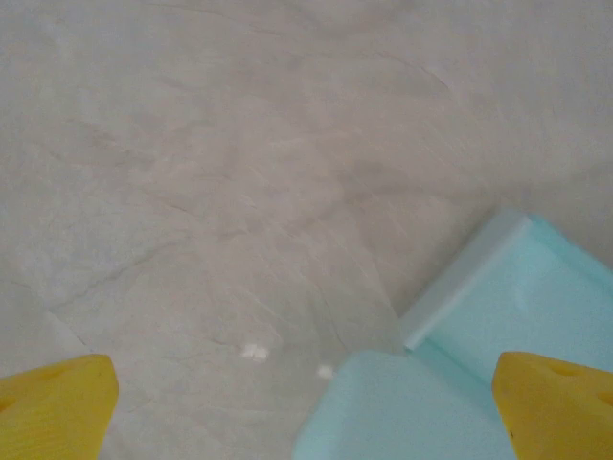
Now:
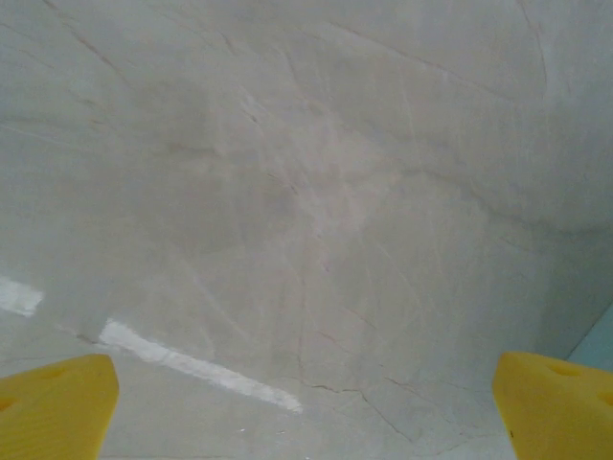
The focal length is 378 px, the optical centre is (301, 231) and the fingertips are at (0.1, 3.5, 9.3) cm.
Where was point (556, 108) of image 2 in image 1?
[471, 101]
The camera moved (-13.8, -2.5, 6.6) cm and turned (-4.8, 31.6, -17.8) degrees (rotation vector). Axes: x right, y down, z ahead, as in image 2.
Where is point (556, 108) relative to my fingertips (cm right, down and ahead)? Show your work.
Same point in image 1: (471, 101)
Lens distortion: small
With the camera's turn undone = (471, 101) rotated by (4.8, -31.6, 17.8) degrees = (290, 103)
Shift in x = 290 - 556 = -266 px
Pixels from centre = 290 - 301 = -11 px
Depth = (focal length * move right - pixels from centre * move ahead) / shift = (378 * (-13.8) - (-11) * 6.6) / (-266) = (-5216.4 - (-72.6)) / (-266) = -5143.8 / (-266) = 19.3 cm
Right of the camera ~ 13.2 cm
Down from the camera ~ -6.4 cm
Offset = (right, down, depth) - fingertips = (13.2, -6.4, 19.3) - (0.1, 3.5, 9.3) = (13.1, -9.9, 10.0) cm
Is that point where the fingertips would close? no
